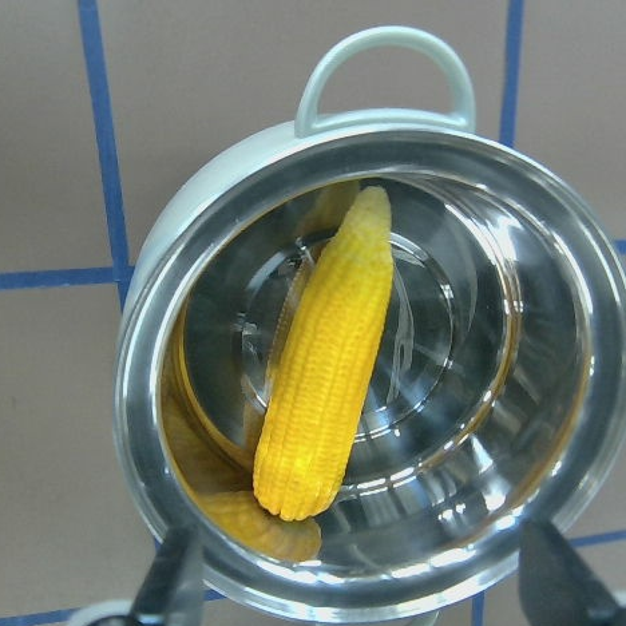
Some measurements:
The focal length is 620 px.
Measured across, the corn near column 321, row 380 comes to 1.8 inches.
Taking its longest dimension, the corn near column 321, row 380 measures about 6.8 inches.
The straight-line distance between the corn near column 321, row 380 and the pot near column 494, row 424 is 4.2 inches.
